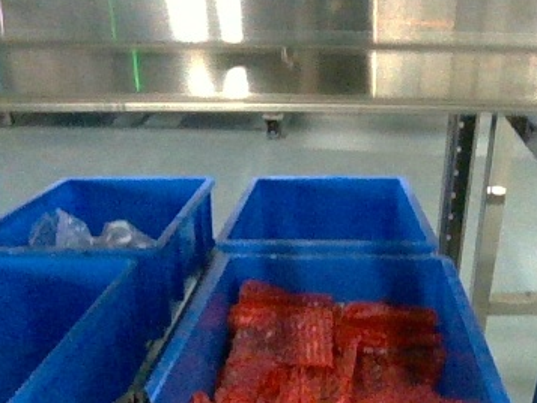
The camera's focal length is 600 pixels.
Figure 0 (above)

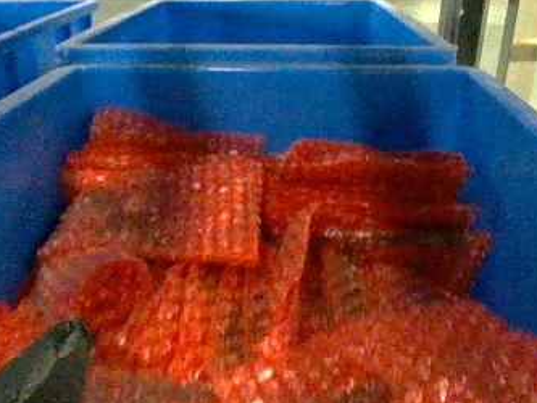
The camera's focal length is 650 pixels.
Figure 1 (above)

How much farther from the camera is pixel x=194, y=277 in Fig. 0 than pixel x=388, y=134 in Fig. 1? 25 inches
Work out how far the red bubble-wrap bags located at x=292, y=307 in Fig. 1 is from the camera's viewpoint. 13 inches
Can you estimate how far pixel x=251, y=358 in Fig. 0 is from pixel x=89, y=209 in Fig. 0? 31 inches
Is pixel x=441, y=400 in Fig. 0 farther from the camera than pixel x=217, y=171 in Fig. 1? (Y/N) Y
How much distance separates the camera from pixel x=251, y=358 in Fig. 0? 30 inches
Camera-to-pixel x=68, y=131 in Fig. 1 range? 20 inches
